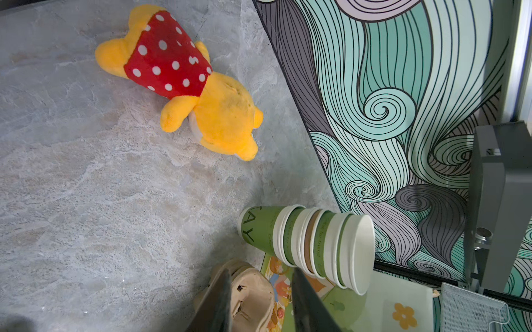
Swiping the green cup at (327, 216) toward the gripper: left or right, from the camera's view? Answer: Left
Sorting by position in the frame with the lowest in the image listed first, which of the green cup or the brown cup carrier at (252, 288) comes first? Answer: The brown cup carrier
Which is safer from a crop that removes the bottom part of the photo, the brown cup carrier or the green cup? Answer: The green cup
